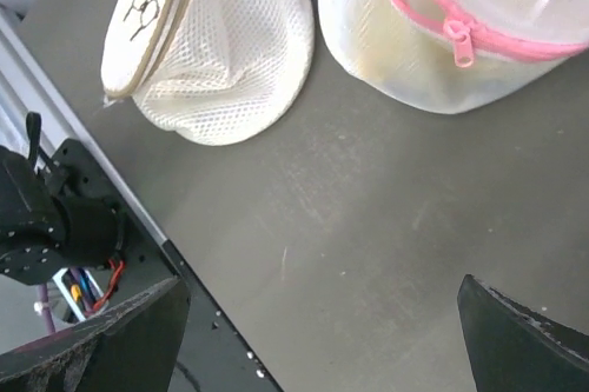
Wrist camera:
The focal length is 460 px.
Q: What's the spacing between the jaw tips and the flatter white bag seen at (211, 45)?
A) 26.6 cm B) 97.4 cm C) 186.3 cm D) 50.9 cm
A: A)
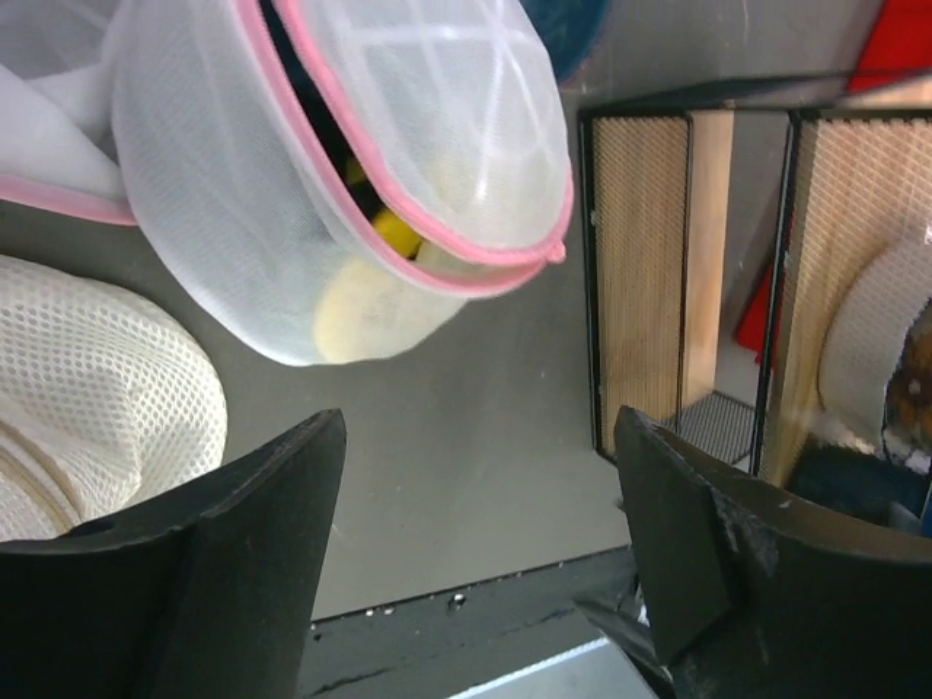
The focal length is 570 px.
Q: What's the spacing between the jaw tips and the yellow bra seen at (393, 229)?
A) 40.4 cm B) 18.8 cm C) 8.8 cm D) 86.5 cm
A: C)
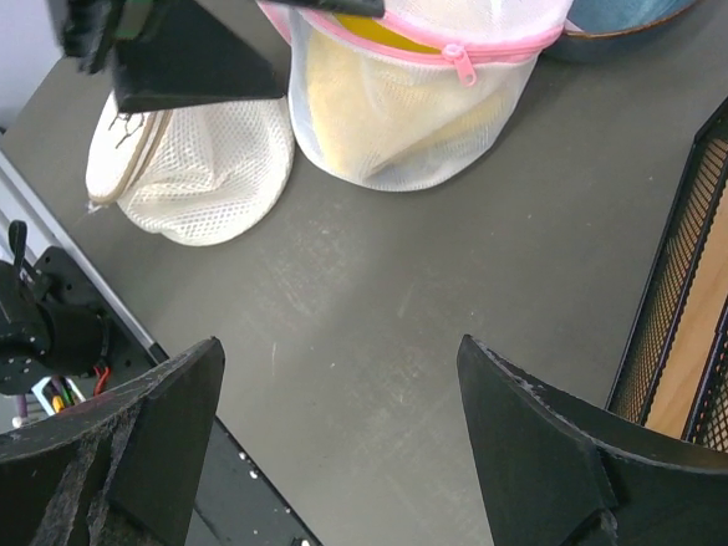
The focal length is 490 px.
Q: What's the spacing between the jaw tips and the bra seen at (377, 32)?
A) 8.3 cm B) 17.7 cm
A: B)
